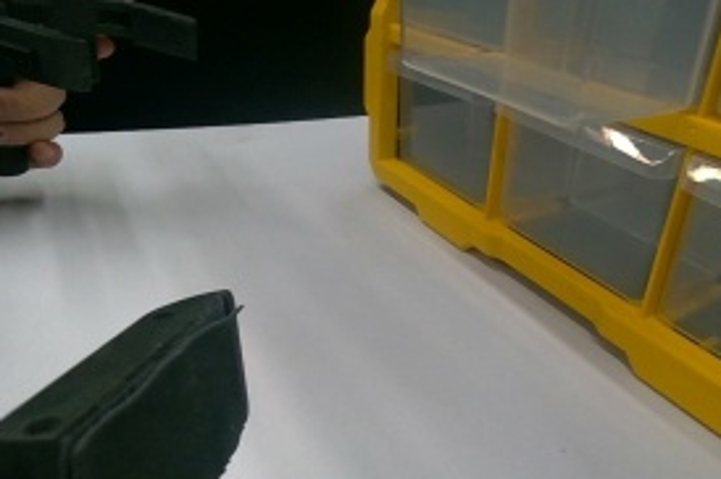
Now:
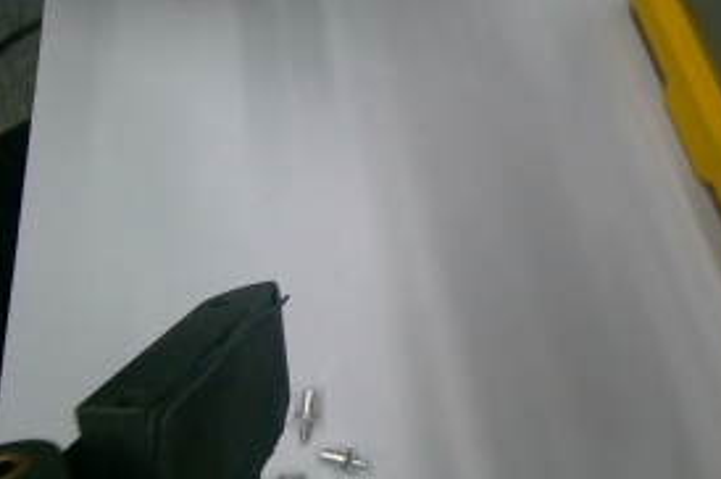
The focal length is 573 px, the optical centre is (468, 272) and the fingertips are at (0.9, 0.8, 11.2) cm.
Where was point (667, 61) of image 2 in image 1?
[411, 194]
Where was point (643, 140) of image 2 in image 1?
[412, 241]
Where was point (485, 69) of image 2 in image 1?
[273, 230]
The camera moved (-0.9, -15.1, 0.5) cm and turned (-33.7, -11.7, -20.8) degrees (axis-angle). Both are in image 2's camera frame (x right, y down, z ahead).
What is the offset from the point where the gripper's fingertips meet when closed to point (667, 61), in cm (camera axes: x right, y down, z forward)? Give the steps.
Same point in image 1: (411, 194)
Lens distortion: small
With the camera's turn undone = (411, 194) rotated by (33.7, 11.7, 20.8) degrees = (649, -226)
Disparity in y = -226 - 61 = -287 px
Pixels from centre = -226 - 272 = -498 px
Depth = (focal length · move down - pixels from centre · move ahead) / disparity = (573 · (-15.1) - (-498) · 0.5) / (-287) = (-8652.3 - (-249)) / (-287) = -8403.3 / (-287) = 29.3 cm
Right of the camera = (x - centre x) · depth / focal length = (667 - 468) · 29.3 / 573 = 10.2 cm
Down from the camera = (y - centre y) · depth / focal length = (61 - 272) · 29.3 / 573 = -10.8 cm
From the fingertips = (right, down, depth) - fingertips = (10.2, -10.8, 29.3) - (0.9, 0.8, 11.2) = (9.3, -11.6, 18.1) cm
Between the fingers? no
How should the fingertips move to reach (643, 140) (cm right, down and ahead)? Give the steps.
Same point in image 1: (412, 241)
Lens distortion: small
With the camera's turn undone = (412, 241) rotated by (33.7, 11.7, 20.8) degrees = (623, -150)
Disparity in y = -150 - 140 = -290 px
Pixels from centre = -150 - 272 = -422 px
Depth = (focal length · move down - pixels from centre · move ahead) / disparity = (573 · (-15.1) - (-422) · 0.5) / (-290) = (-8652.3 - (-211)) / (-290) = -8441.3 / (-290) = 29.1 cm
Right of the camera = (x - centre x) · depth / focal length = (643 - 468) · 29.1 / 573 = 8.9 cm
Down from the camera = (y - centre y) · depth / focal length = (140 - 272) · 29.1 / 573 = -6.7 cm
From the fingertips = (right, down, depth) - fingertips = (8.9, -6.7, 29.1) - (0.9, 0.8, 11.2) = (8.0, -7.5, 17.9) cm
Between the fingers? no
